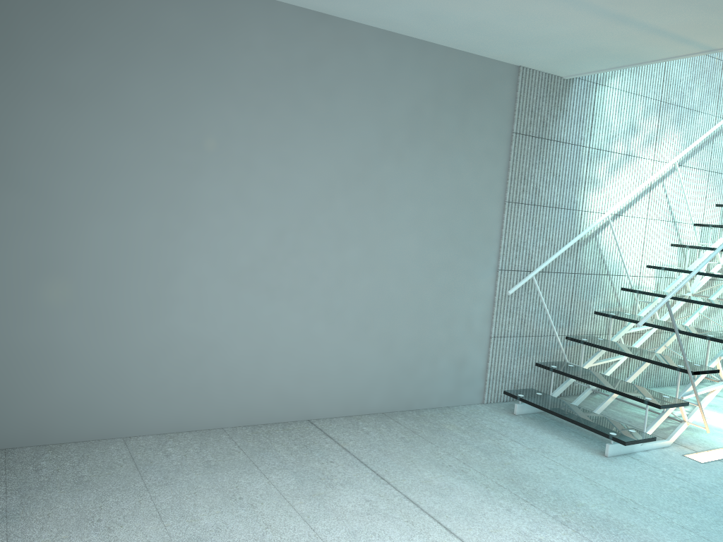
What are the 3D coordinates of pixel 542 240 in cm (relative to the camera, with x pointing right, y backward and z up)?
(112, -386, 6)

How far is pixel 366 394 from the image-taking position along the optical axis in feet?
10.9

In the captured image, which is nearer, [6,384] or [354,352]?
[6,384]

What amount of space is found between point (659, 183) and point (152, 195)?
3.41 metres

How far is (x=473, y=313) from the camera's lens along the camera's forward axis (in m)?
3.65

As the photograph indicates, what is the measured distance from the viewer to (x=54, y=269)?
8.27ft

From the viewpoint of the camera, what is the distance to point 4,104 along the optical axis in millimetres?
2380

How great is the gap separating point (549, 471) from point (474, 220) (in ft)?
4.65

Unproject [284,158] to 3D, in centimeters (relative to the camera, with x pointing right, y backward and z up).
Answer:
(-36, -297, 43)

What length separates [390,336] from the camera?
11.1ft

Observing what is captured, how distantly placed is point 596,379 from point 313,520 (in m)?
2.00

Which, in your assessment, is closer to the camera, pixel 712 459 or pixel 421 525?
pixel 421 525

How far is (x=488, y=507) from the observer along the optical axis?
7.79ft

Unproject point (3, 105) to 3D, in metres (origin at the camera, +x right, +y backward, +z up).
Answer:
(-1.36, -2.38, 0.55)

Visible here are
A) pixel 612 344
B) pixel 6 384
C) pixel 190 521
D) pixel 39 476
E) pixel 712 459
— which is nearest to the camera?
pixel 190 521

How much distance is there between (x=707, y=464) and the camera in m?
3.06

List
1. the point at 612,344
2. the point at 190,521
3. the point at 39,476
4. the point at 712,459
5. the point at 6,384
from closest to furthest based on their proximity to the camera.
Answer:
1. the point at 190,521
2. the point at 39,476
3. the point at 6,384
4. the point at 712,459
5. the point at 612,344

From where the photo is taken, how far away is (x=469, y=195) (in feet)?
11.6

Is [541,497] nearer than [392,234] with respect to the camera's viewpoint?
Yes

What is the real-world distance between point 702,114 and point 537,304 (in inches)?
79.6

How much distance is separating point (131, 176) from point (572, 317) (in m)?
2.84

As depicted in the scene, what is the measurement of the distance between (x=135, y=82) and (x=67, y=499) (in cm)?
162

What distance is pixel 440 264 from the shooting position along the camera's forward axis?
3.49 m
